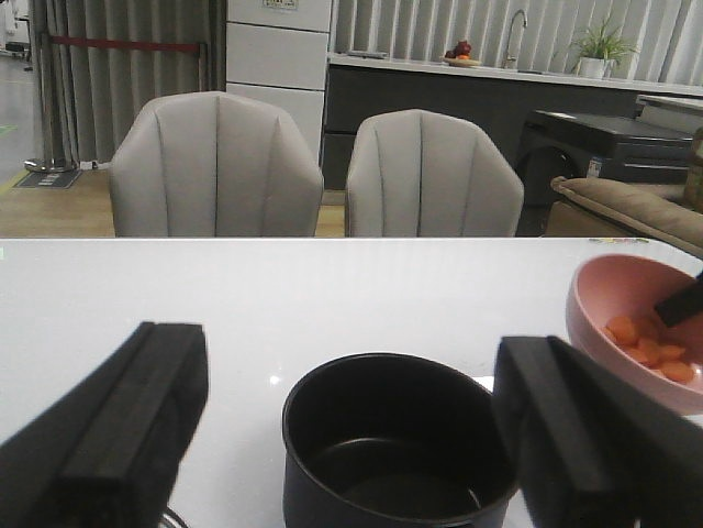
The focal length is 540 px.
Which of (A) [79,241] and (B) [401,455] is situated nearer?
(B) [401,455]

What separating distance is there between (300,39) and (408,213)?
1.989 metres

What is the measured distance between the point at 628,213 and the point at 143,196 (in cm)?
138.9

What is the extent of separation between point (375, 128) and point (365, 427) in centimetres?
102.5

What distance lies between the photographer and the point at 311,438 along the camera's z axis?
445mm

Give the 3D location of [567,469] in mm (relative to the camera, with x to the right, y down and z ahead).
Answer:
(30, 32, 77)

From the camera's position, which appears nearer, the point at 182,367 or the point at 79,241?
the point at 182,367

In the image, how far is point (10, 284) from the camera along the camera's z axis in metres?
0.683

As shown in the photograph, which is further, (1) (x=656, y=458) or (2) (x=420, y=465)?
(2) (x=420, y=465)

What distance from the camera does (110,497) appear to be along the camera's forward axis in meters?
0.069

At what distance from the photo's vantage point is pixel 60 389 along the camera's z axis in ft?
1.674

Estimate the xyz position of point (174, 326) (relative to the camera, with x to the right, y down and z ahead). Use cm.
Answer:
(-3.3, 1.6, 9.9)

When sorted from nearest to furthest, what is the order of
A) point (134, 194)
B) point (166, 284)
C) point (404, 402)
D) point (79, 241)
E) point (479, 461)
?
point (479, 461), point (404, 402), point (166, 284), point (79, 241), point (134, 194)

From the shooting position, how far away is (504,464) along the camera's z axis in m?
0.389

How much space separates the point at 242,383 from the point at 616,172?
1.835 meters

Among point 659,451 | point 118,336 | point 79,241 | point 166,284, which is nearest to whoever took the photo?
point 659,451

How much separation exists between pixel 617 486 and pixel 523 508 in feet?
1.330

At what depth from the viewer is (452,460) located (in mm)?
445

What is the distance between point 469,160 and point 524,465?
1.395 m

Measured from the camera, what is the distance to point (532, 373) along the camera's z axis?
9.3cm

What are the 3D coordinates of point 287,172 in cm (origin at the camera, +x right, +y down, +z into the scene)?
(-15.9, -16.4, 131.0)

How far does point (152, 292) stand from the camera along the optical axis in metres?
0.701

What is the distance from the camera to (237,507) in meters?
0.406
